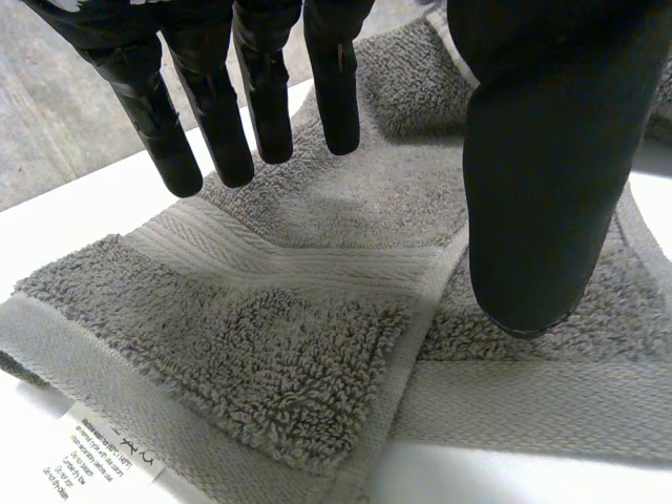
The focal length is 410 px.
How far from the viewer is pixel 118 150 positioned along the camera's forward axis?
60.3cm

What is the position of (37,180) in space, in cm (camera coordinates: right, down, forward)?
(-40.2, -10.1, 54.7)

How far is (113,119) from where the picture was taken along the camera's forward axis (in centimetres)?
59.0

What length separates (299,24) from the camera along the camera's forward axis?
75.0 cm

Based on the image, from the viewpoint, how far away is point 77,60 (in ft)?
1.793

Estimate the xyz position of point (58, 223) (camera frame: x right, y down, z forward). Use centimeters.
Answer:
(-30.5, -3.5, 44.6)

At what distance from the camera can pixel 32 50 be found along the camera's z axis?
515 mm

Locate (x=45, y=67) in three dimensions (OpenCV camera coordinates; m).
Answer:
(-0.376, -0.243, 0.527)

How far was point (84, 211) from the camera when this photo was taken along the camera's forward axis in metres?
0.461

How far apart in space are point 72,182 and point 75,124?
0.259ft

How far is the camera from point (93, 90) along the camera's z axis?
566 millimetres

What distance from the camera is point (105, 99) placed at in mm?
578

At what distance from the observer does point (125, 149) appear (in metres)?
0.608
